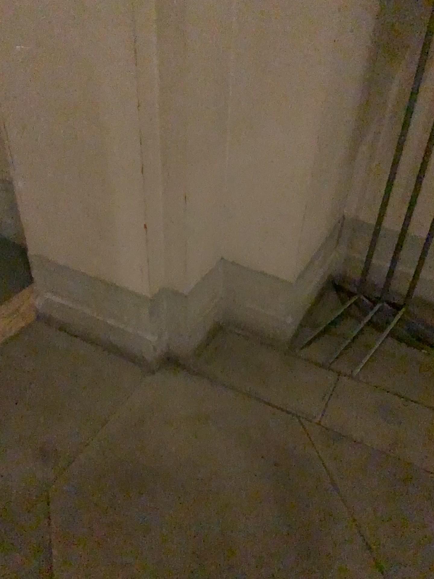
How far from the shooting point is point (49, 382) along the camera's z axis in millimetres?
1780

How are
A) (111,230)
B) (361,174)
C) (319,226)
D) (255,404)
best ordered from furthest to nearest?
(361,174)
(319,226)
(255,404)
(111,230)

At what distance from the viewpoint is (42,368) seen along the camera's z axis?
1.83m

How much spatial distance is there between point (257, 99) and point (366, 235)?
0.95 metres

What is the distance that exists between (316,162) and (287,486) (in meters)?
1.02

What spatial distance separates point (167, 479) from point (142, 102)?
1112mm

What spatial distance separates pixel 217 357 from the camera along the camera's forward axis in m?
1.91

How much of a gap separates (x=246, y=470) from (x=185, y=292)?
24.6 inches

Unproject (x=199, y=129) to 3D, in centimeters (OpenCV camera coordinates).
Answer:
(-5, -44, 139)

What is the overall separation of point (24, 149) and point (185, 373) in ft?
3.19

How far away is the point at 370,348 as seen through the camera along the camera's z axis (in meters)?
1.97

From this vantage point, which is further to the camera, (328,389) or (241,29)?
(328,389)

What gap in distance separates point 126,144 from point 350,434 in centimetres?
118

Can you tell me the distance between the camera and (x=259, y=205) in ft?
5.43

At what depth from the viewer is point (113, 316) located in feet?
5.91

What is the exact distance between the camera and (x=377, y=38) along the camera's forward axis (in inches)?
66.4

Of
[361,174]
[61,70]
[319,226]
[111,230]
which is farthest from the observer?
[361,174]

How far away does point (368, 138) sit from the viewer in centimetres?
193

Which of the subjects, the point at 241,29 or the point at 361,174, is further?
the point at 361,174

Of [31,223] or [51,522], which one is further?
[31,223]

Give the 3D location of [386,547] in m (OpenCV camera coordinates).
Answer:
(0.48, 0.74, 1.35)

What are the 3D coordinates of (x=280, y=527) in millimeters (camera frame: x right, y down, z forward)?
(184, 697, 1381)

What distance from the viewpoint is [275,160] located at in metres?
1.54
